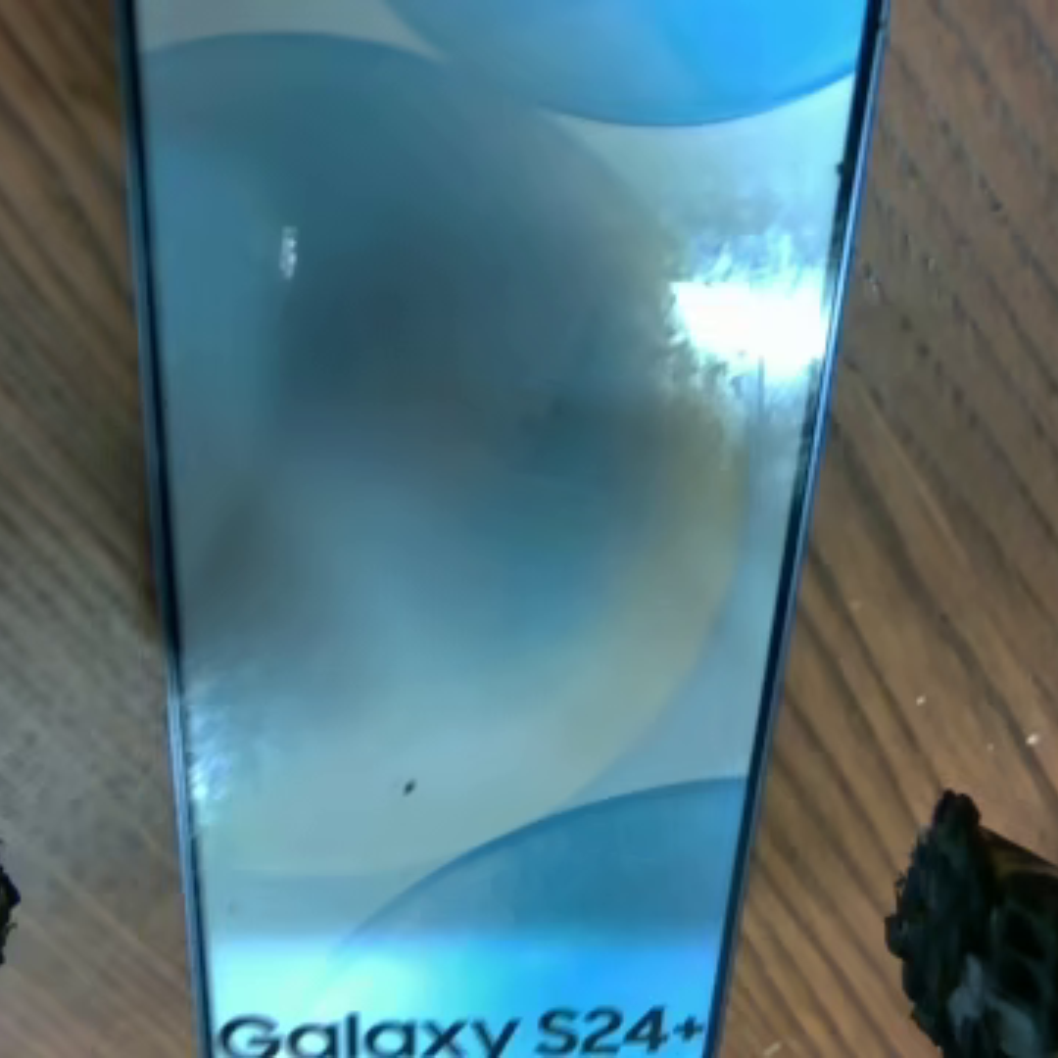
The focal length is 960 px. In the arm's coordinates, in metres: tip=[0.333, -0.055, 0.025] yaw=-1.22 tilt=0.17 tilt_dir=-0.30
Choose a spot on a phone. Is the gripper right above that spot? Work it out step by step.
Phone: at (498, 204)
Spot straight below the gripper: (441, 737)
Gap right in the picture ≈ 0.005 m
Gap up in the picture ≈ 0.063 m
Picture right, in the arm's axes = (cos(yaw), sin(yaw)) = (cos(-1.22), sin(-1.22)) = (0.344, -0.939)
Picture up, in the arm's axes = (-sin(yaw), cos(yaw)) = (0.939, 0.344)
Move = gap right × picture right + gap up × picture up = 0.005 × (0.344, -0.939) + 0.063 × (0.939, 0.344) = (0.061, 0.017) m
Target = tip + move = (0.333, -0.055) + (0.061, 0.017) = (0.394, -0.038) m
Distance to move = √(0.061² + 0.017²) = 0.063 m
Lined up (within 0.02 m)? 0.063 ≥ 0.02, so no
